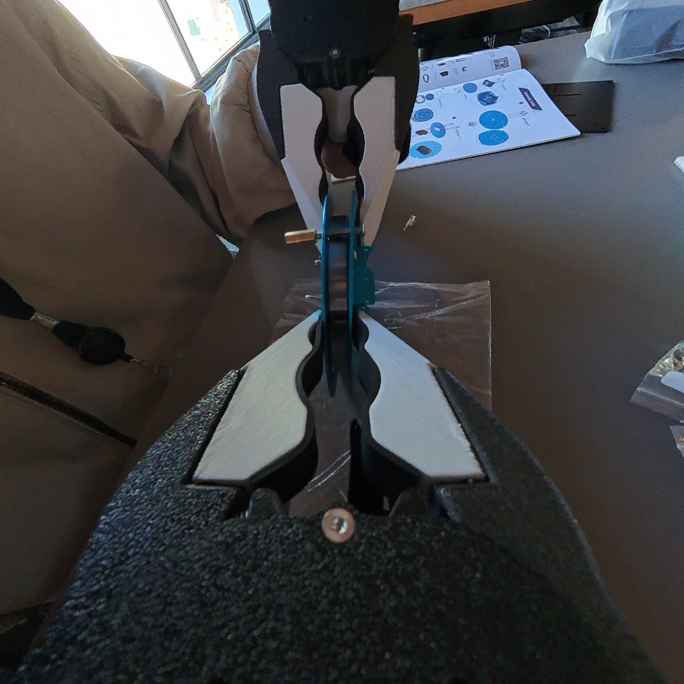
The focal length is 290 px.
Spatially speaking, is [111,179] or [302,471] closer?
[302,471]

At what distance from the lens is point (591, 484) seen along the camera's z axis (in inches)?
6.13

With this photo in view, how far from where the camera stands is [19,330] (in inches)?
7.93

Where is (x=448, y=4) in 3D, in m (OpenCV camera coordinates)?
(0.263, -0.835, 0.710)

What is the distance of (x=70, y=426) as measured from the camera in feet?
0.724

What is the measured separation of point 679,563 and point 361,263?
0.208 meters

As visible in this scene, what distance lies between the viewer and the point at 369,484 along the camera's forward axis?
6.94 inches

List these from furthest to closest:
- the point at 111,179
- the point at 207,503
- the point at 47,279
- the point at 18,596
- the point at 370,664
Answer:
the point at 111,179, the point at 47,279, the point at 18,596, the point at 207,503, the point at 370,664

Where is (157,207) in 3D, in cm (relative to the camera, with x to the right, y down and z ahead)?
(-19.4, -14.1, 30.1)

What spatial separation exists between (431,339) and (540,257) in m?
0.124

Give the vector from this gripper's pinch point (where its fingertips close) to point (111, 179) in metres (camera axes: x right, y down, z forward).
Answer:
(-0.208, -0.133, 0.108)

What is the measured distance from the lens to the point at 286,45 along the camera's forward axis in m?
0.162

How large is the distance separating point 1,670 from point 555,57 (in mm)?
884

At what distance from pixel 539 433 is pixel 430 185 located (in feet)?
0.924

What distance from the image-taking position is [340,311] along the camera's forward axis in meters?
0.130

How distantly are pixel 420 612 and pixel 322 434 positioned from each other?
0.161m

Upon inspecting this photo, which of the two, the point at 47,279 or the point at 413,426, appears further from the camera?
the point at 47,279

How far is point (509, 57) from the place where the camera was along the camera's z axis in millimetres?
437

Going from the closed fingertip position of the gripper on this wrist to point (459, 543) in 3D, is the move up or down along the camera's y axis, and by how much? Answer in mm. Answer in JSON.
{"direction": "down", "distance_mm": 50}

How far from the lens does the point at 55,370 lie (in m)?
0.218

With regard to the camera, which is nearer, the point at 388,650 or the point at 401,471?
the point at 388,650

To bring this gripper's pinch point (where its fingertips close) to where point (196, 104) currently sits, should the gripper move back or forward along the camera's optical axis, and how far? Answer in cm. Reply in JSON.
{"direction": "forward", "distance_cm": 16.5}

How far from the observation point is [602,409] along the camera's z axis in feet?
0.570

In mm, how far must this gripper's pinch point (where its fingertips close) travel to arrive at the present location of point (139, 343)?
230

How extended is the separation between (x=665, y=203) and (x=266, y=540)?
15.24 inches

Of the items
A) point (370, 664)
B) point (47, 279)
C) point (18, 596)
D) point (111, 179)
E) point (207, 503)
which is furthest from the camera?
point (111, 179)

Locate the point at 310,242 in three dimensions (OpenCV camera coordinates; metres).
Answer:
(-0.035, -0.110, 0.315)
